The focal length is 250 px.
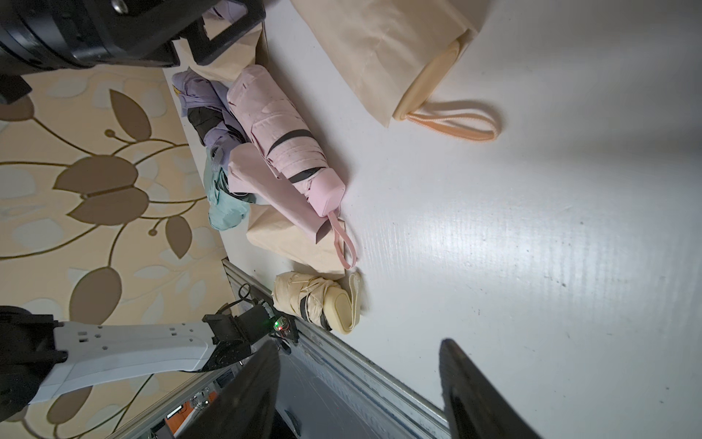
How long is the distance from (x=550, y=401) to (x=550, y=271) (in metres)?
0.099

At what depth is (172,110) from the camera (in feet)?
2.144

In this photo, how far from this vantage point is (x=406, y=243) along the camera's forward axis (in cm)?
21.7

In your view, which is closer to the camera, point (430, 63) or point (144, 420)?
point (430, 63)

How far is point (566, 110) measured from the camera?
12.1 cm

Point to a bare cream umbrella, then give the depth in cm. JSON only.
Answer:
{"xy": [315, 300], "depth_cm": 29.5}

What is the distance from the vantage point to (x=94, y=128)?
1.831 ft

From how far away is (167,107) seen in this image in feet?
2.115

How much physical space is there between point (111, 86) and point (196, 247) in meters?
0.416

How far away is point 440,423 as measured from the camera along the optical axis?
3.13 inches

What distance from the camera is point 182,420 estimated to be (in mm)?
734

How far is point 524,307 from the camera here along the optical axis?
0.547 feet

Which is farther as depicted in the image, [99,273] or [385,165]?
[99,273]

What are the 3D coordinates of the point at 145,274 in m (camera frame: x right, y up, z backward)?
(-0.570, -0.150, -0.662)

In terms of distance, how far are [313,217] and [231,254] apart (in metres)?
0.540

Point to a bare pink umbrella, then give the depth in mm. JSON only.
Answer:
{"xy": [280, 141], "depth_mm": 236}

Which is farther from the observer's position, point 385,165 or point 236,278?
point 236,278

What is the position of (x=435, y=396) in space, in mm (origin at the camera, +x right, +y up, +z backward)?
(27, -57, -83)

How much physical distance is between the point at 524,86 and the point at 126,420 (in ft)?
3.475
